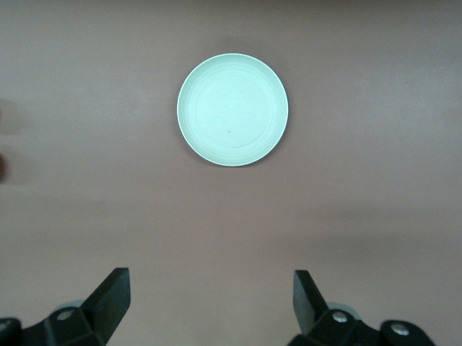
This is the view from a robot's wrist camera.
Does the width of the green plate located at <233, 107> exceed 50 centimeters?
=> no
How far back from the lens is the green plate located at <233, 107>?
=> 57.9 centimeters
